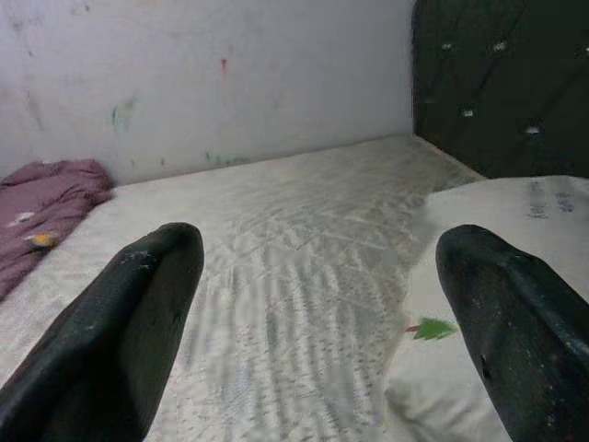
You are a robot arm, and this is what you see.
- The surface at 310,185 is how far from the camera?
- 1.228m
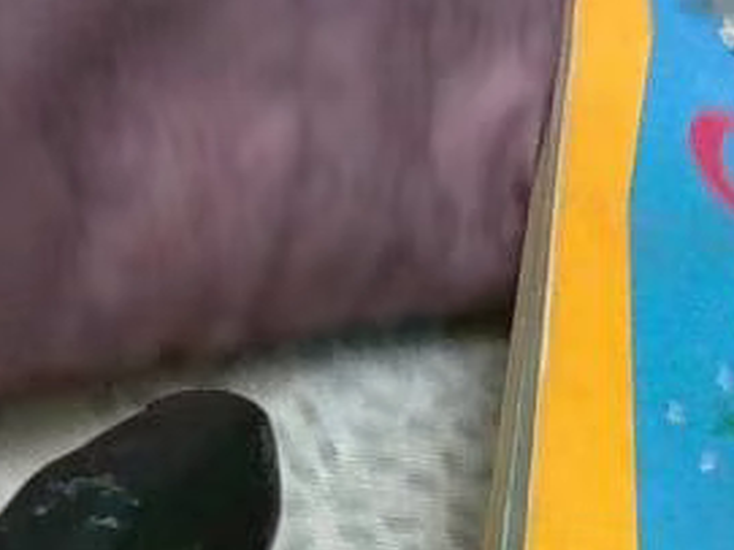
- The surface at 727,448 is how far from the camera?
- 0.128m
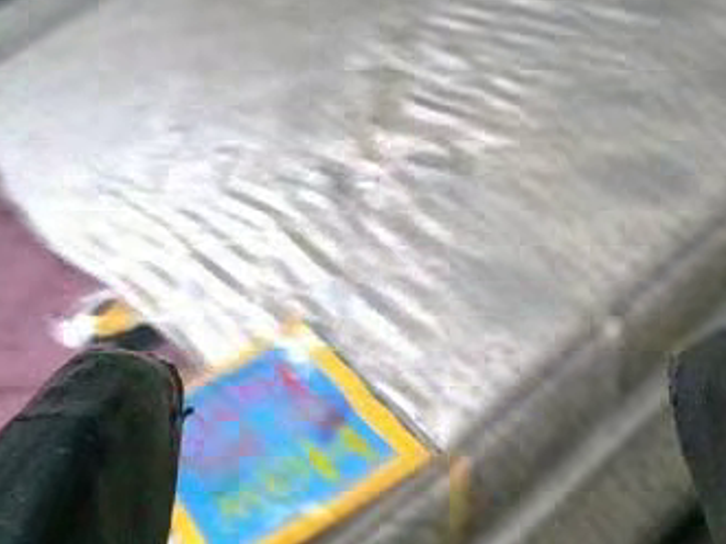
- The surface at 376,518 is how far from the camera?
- 0.545m
